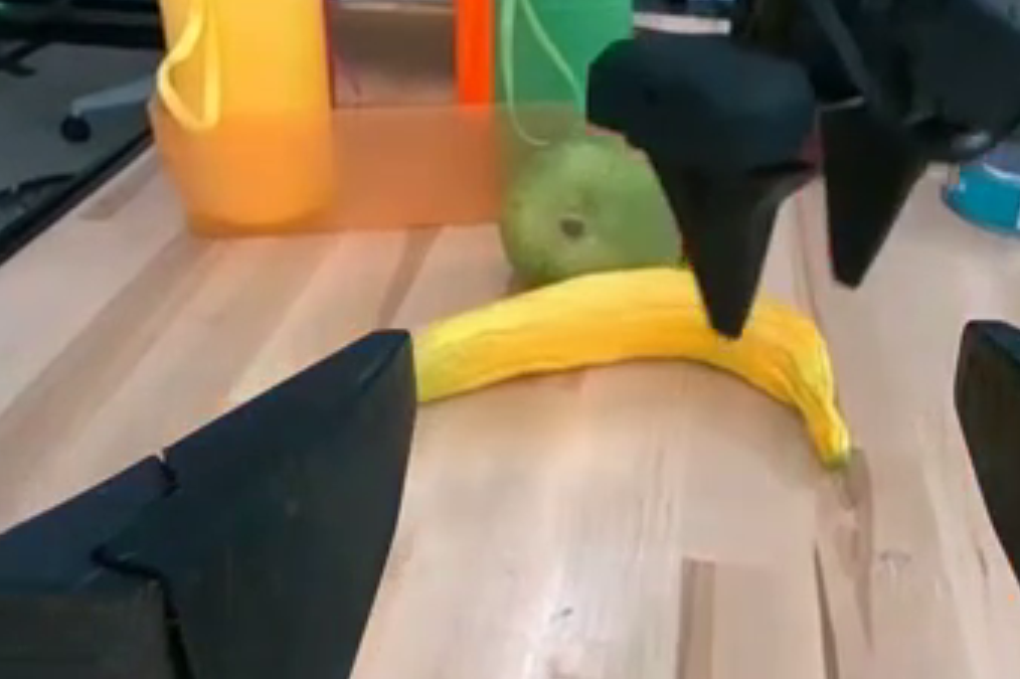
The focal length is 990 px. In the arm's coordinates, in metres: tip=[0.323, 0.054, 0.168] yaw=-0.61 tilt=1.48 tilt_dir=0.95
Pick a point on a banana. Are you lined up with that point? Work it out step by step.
Banana: pixel (638, 333)
Spot straight below the gripper: below the image
Offset right in the image ~ 0.000 m
Offset up in the image ~ 0.246 m
Image right, in the arm's axes = (cos(yaw), sin(yaw)) = (cos(-0.61), sin(-0.61)) = (0.820, -0.573)
Image up, in the arm's axes = (-sin(yaw), cos(yaw)) = (0.573, 0.820)
Move = offset right * image right + offset up * image up = 0.000 * (0.820, -0.573) + 0.246 * (0.573, 0.820) = (0.141, 0.202) m
Target = tip + move = (0.323, 0.054) + (0.141, 0.202) = (0.464, 0.256) m
Length of the move = sqrt(0.141**2 + 0.202**2) = 0.246 m
Lined up (within 0.02 m)? 0.246 >= 0.02, so no
